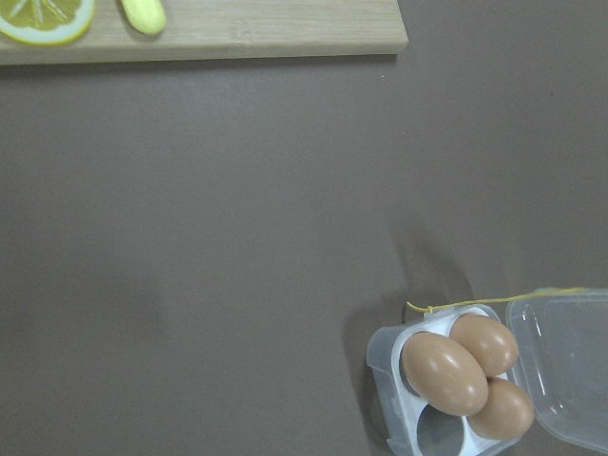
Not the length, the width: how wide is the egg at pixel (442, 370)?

approximately 40mm

